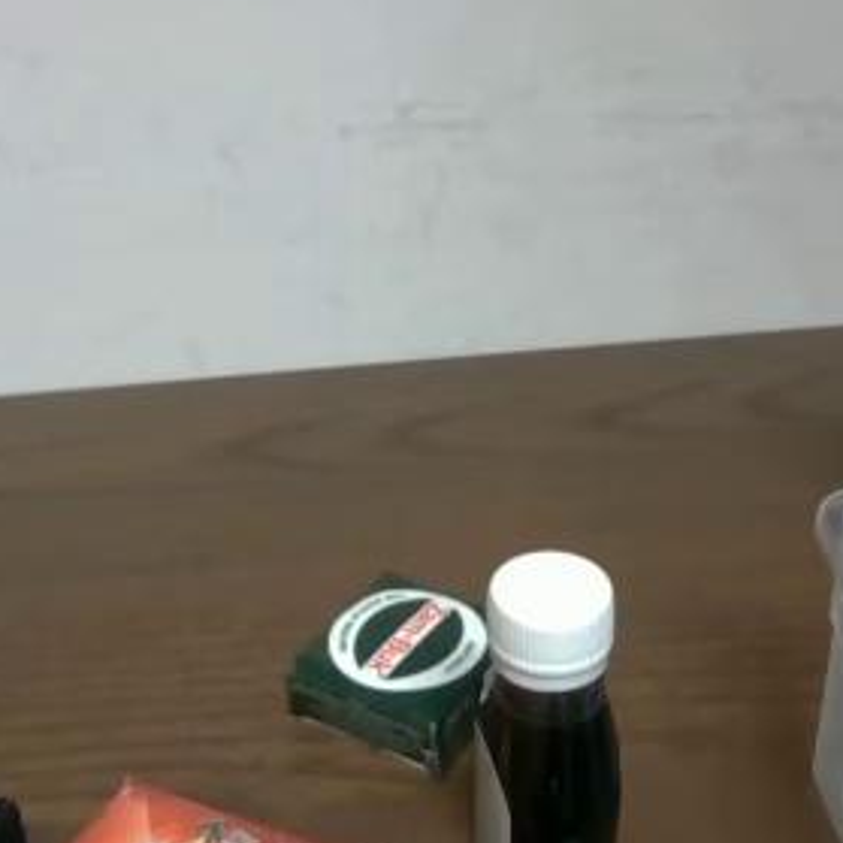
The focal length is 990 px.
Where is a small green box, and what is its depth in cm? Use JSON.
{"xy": [388, 675], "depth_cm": 33.4}
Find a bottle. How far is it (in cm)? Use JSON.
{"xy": [548, 744], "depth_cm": 23.5}
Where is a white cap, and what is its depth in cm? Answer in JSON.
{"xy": [548, 602], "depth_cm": 22.6}
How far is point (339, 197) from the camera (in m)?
0.56
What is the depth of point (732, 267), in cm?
60.9
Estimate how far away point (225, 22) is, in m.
0.50
